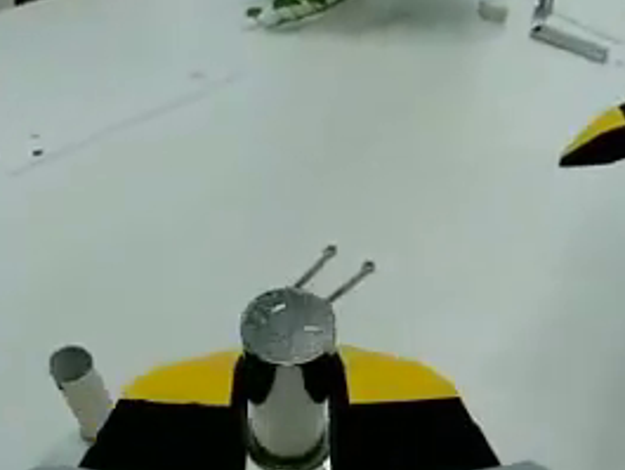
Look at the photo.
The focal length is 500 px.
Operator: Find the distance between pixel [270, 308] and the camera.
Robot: 108 mm from the camera.
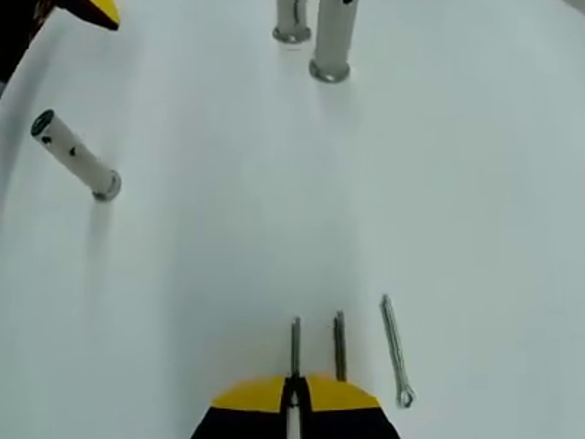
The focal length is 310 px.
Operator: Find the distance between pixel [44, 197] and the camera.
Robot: 144 mm from the camera.
